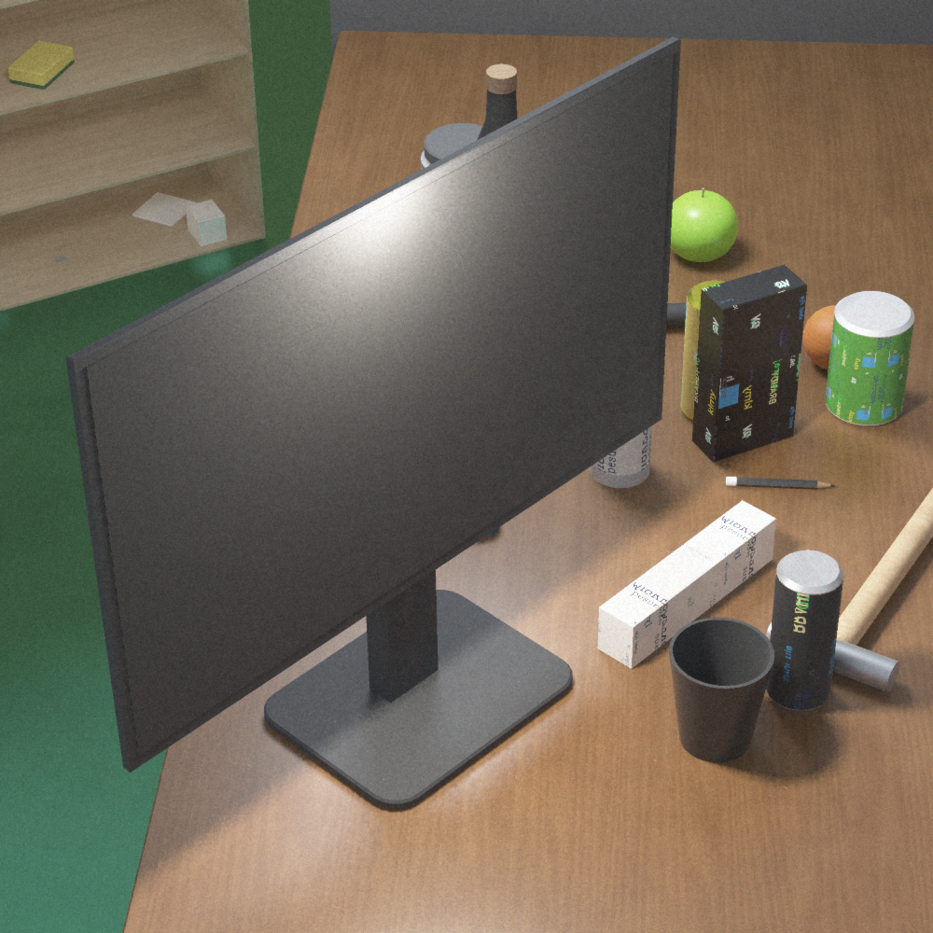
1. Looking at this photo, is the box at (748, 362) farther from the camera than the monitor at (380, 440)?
yes
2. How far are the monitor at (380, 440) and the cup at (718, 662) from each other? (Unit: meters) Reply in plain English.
Estimated: 0.36m.
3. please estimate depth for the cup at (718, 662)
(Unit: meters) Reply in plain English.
Around 1.90m.
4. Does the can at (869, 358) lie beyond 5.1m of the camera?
no
